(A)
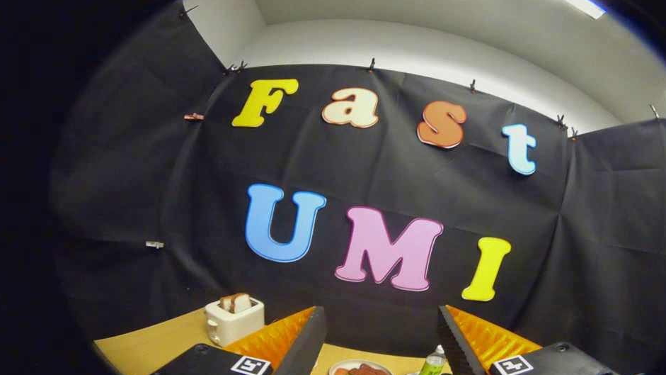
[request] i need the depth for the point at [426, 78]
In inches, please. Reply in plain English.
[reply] 35.2 inches.
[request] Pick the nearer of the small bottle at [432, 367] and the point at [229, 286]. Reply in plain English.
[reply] I'd say the small bottle at [432, 367].
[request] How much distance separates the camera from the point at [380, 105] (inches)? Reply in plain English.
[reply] Roughly 34.4 inches from the viewpoint.
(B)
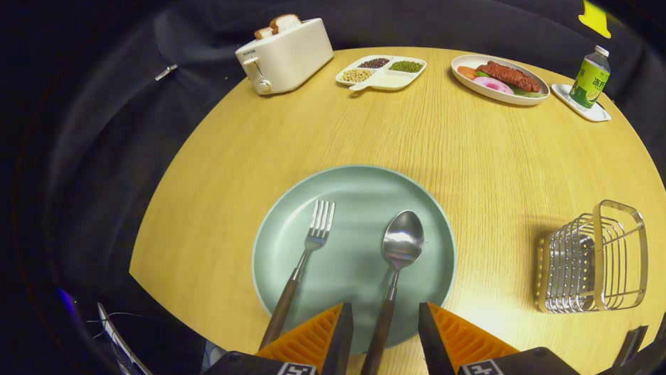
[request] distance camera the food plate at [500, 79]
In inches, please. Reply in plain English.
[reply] 12.2 inches or so.
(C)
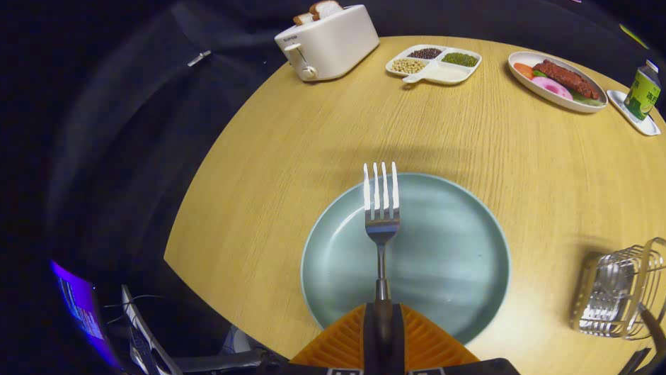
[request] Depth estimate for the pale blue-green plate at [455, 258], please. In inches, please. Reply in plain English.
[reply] Depth: 7.2 inches.
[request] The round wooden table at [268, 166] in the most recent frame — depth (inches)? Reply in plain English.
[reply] The depth is 14.6 inches.
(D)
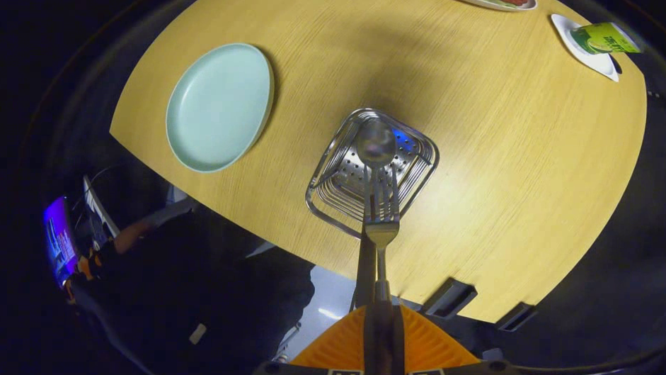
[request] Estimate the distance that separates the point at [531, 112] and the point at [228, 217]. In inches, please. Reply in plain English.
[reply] ~17.9 inches
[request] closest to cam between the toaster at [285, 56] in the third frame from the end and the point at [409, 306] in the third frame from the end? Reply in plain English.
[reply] The point at [409, 306] in the third frame from the end is the nearer one.
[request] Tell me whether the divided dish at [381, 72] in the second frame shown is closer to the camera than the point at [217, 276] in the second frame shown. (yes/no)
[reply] no
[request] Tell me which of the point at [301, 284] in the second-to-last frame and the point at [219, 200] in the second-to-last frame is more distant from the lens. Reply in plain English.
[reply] Looks like the point at [219, 200] in the second-to-last frame.
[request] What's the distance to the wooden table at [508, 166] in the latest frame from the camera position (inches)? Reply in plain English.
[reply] Somewhere near 8.4 inches.
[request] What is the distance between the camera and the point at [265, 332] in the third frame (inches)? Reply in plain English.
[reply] 9.1 inches from the camera.
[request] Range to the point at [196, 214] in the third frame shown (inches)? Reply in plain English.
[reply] 16.2 inches or so.
